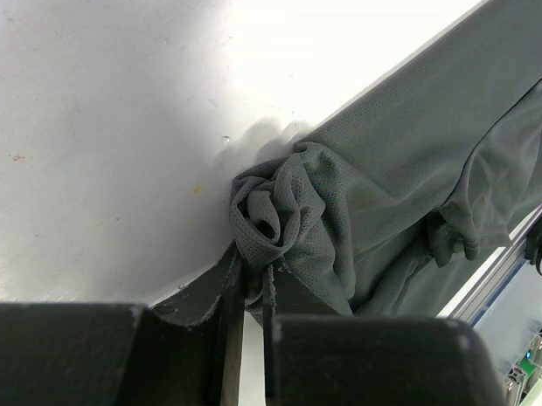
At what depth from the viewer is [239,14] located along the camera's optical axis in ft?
0.37

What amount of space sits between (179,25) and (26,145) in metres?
0.06

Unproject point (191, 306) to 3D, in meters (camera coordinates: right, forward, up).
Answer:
(-0.018, 0.077, -0.024)

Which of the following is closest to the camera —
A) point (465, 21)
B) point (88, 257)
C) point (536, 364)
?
point (88, 257)

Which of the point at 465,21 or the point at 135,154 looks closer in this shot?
the point at 135,154

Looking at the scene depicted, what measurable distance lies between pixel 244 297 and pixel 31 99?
8.3 centimetres

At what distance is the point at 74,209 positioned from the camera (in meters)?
0.11

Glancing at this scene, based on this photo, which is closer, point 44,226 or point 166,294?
point 44,226

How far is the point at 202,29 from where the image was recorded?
107 millimetres

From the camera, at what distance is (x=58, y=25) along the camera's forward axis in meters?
0.09

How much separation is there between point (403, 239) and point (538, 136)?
150 millimetres

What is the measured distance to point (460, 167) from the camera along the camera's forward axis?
0.697 feet

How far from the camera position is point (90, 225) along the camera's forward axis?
111 millimetres

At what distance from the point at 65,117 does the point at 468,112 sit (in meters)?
0.21

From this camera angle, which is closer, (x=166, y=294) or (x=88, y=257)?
(x=88, y=257)

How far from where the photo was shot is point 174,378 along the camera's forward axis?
0.05 meters

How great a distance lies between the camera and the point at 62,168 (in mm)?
100

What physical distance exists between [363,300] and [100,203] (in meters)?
0.18

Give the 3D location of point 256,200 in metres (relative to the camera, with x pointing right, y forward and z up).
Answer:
(-0.006, 0.134, 0.001)

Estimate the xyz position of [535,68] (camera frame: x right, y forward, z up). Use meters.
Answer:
(0.178, 0.230, 0.091)

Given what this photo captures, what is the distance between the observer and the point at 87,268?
116mm

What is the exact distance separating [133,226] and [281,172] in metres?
0.06

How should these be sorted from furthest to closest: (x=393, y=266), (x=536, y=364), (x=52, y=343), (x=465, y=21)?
1. (x=536, y=364)
2. (x=393, y=266)
3. (x=465, y=21)
4. (x=52, y=343)
